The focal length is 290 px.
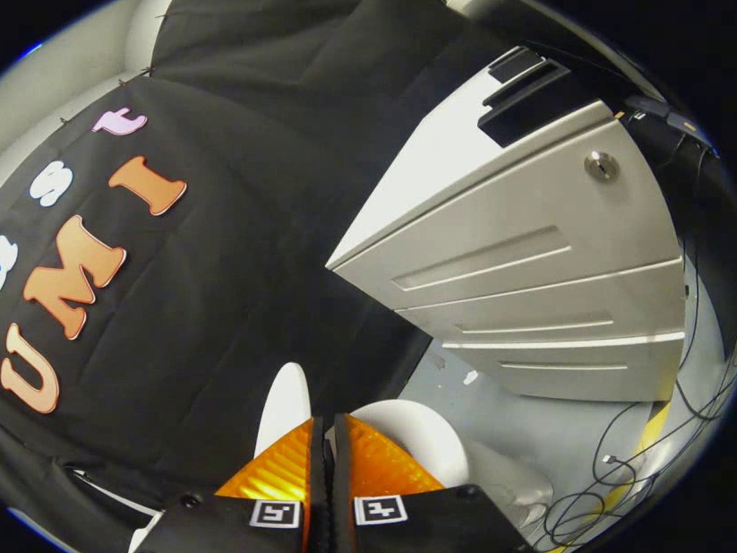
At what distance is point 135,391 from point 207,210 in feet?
2.405

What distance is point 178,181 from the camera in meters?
0.804

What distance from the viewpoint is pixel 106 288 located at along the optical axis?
0.641 m

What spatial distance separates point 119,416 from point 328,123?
1453 millimetres

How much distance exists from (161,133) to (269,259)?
744mm

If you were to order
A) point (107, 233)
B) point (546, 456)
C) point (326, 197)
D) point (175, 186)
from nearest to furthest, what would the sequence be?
point (546, 456) → point (107, 233) → point (175, 186) → point (326, 197)

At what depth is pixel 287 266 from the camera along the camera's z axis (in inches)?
37.17

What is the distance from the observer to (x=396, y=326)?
1.123m

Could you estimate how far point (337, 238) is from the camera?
1039 millimetres

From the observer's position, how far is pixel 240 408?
32.06 inches

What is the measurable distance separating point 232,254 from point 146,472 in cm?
103.9

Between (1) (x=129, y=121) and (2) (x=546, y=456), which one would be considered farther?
(1) (x=129, y=121)

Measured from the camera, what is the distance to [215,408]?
2.535ft

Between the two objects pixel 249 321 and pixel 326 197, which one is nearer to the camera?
pixel 249 321

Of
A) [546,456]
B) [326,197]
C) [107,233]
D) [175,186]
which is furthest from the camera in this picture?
[326,197]

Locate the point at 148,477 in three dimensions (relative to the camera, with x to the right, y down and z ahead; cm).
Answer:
(-82.5, 88.0, 61.5)

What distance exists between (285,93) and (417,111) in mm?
564

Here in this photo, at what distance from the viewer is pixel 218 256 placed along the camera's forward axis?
0.840 metres

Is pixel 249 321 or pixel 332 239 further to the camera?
pixel 332 239

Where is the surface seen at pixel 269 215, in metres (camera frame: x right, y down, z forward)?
(-0.329, -0.243, 0.936)

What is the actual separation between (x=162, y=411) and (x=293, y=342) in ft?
1.772

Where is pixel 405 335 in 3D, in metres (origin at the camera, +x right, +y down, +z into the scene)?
(0.150, 0.266, 1.141)

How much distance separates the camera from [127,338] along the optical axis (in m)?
0.660
